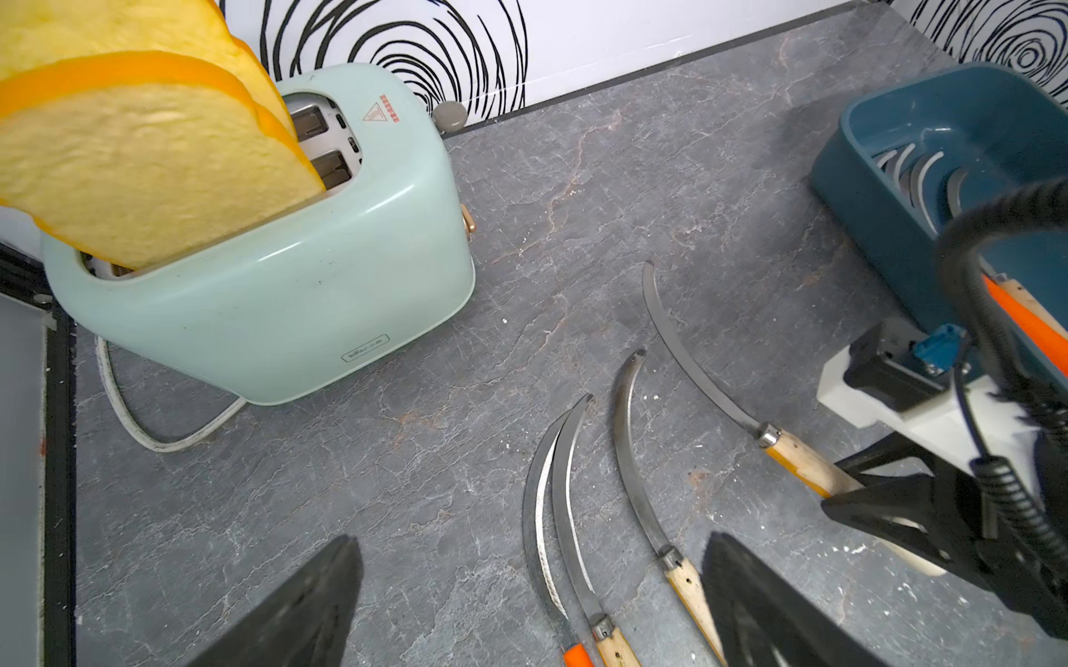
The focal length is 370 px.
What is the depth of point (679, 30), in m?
0.509
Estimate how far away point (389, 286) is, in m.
0.265
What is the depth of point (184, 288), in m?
0.193
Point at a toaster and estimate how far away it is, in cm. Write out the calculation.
Location: (272, 311)
Edge pixels: (133, 351), (444, 148)
Size in the image = √((444 − 133)² + (351 − 148)²) = 371 px
Real size ≈ 20.8 cm
Depth = focal length × real size ÷ size in the image = 370 × 20.8 ÷ 371 = 20.7 cm
